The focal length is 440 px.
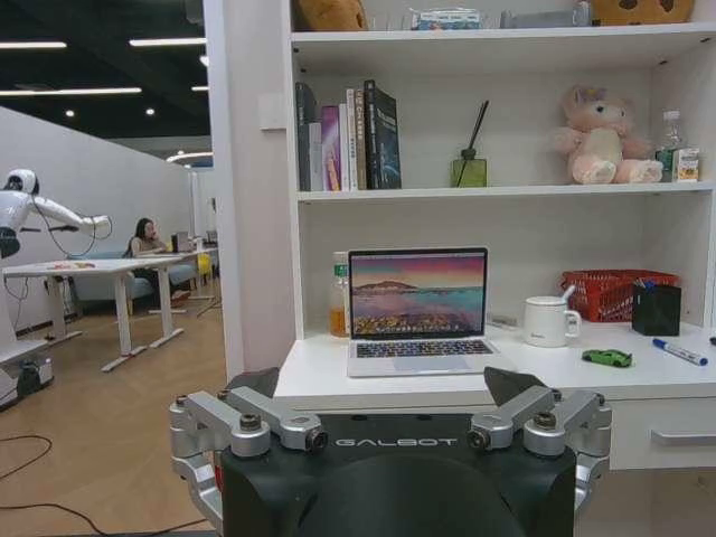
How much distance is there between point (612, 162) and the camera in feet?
3.544

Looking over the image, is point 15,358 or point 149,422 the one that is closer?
point 149,422

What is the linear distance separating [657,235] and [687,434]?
65.9cm

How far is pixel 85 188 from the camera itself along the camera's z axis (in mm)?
5359

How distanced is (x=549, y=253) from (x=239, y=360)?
0.947m

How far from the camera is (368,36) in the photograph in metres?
0.950

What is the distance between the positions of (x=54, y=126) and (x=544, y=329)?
4.762 m

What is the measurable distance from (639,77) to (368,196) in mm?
906

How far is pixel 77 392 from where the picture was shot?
109.47 inches

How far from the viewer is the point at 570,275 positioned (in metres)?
1.197

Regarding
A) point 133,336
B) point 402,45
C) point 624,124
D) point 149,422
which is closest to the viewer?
point 402,45

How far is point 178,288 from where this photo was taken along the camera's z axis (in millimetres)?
6070

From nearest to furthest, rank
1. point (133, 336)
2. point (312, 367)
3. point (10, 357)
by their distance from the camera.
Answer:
point (312, 367) < point (10, 357) < point (133, 336)

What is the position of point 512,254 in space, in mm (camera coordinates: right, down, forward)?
(436, -57, 1253)

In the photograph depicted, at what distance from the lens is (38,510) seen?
1.619 metres

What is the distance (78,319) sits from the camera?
500.2 centimetres

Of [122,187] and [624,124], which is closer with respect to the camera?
[624,124]

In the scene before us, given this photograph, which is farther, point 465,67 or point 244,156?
point 244,156

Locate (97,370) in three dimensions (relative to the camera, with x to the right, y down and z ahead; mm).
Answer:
(-1898, 697, 3164)

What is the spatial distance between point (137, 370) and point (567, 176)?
3.087 m

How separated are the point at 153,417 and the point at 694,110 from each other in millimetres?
2608

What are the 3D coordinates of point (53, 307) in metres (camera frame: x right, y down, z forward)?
(-2.773, 0.293, 3.942)

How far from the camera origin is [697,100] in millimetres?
1041
